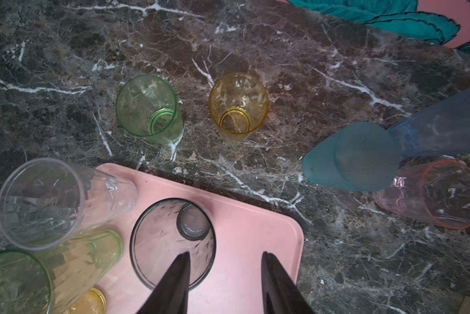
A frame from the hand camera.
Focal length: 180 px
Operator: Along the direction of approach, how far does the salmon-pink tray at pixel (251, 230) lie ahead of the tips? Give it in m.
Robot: It's 0.162 metres.
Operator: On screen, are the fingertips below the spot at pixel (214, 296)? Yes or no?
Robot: No.
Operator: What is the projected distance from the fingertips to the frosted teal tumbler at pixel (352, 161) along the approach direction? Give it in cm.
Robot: Roughly 12.6 centimetres ahead of the tips.
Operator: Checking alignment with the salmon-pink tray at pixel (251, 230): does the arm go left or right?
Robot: My answer: right.
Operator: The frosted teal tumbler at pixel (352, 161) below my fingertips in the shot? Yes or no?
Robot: No.
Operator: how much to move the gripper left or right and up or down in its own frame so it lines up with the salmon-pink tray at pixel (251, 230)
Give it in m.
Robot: Shift 0.050 metres to the right and 0.150 metres down.
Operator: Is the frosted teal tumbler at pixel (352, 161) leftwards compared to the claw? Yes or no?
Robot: no
